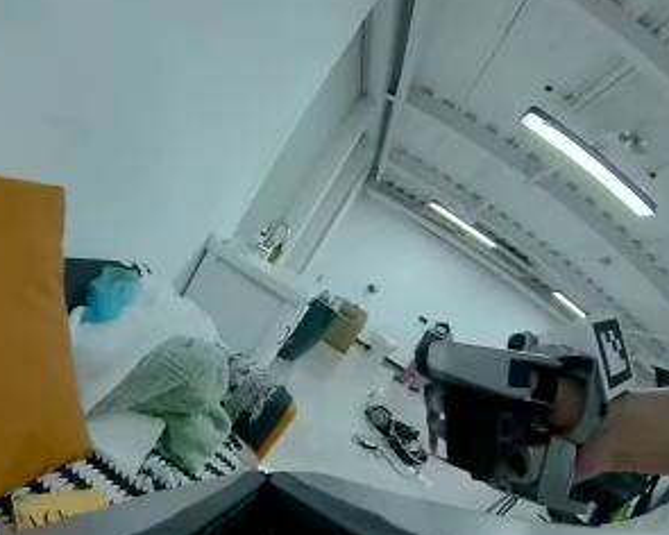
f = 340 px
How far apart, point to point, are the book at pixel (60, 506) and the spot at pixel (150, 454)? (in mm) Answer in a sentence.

The book at pixel (60, 506) and the spot at pixel (150, 454) sit about 215 mm from each other.

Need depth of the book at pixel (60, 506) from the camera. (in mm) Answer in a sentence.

From where the picture was taken, the book at pixel (60, 506) is about 317 mm away.

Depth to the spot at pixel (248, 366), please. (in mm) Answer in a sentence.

From where the picture was taken, the spot at pixel (248, 366) is about 875 mm away.

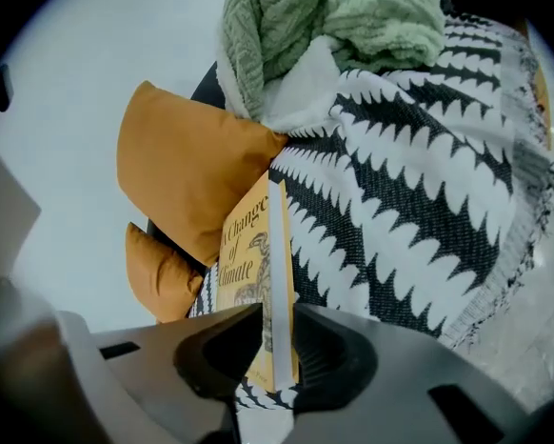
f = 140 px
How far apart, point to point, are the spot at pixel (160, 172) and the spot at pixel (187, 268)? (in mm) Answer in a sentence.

The spot at pixel (160, 172) and the spot at pixel (187, 268) sit about 314 mm from each other.

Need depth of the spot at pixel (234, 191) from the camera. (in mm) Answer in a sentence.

From where the picture was taken, the spot at pixel (234, 191) is about 283 mm away.

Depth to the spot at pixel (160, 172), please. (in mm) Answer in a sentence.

From where the picture was taken, the spot at pixel (160, 172) is about 286 mm away.

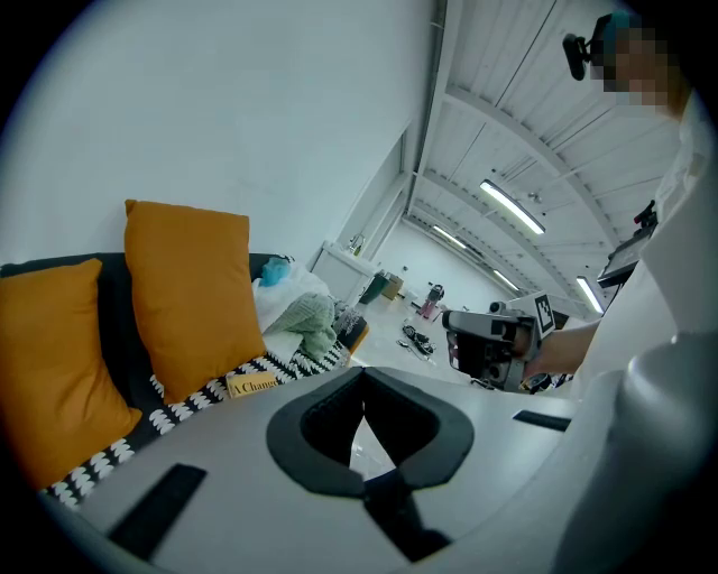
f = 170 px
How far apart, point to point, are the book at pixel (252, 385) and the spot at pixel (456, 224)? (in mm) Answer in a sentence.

The book at pixel (252, 385) and the spot at pixel (456, 224) sit about 4642 mm from each other.

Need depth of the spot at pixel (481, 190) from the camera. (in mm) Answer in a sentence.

From where the picture was taken, the spot at pixel (481, 190) is about 2159 mm away.

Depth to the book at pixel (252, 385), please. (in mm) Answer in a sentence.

From where the picture was taken, the book at pixel (252, 385) is about 402 mm away.

